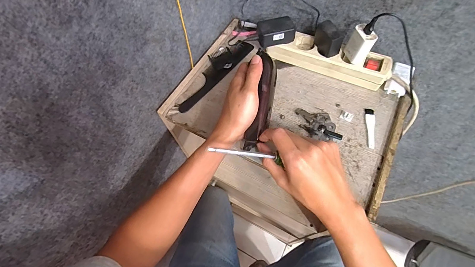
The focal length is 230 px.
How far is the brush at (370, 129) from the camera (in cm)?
39.9
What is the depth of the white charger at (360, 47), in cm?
39.7
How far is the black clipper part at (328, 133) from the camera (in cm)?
39.7
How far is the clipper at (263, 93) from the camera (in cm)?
37.8
